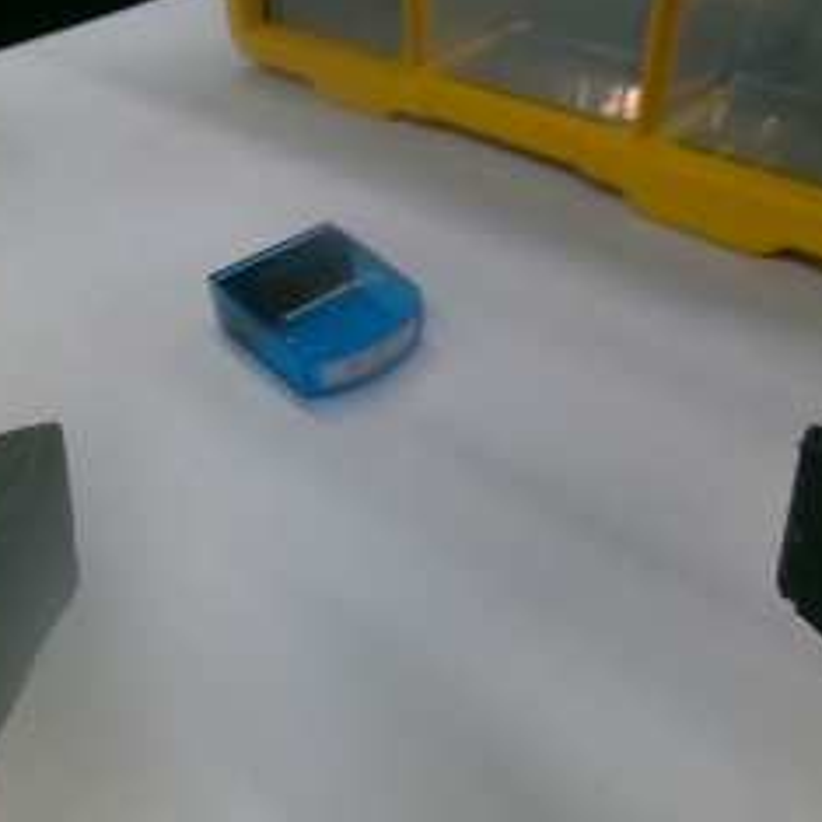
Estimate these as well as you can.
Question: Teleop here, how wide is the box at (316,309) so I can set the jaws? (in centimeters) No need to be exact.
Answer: 5

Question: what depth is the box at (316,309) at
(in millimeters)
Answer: 238

